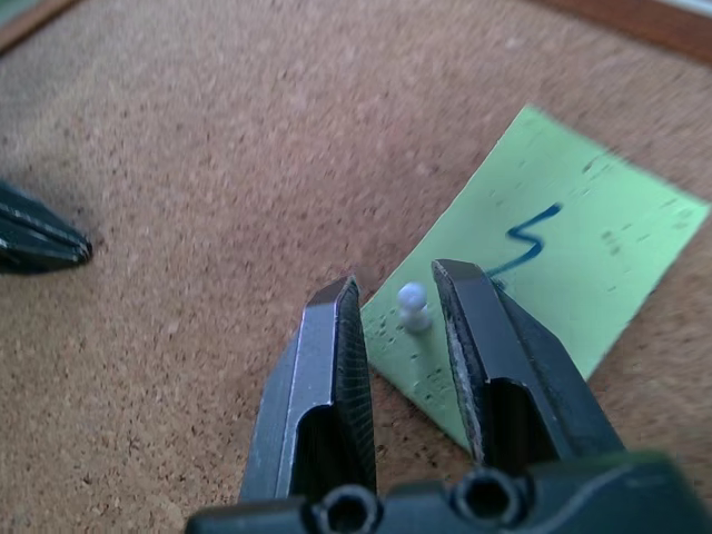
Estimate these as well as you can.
Which way would you flick the green note at 596,227, left or right from the camera's view, to shrink its gap to the small pale pushpin at 414,316?
Answer: Left.
To shift a zoomed-in viewing window from the small pale pushpin at 414,316 over to the green note at 596,227, would the window move right or left?
Answer: Right.
Going from the bottom of the image toward the top, which do you get to later: the green note at 596,227 or the small pale pushpin at 414,316?
Answer: The green note.
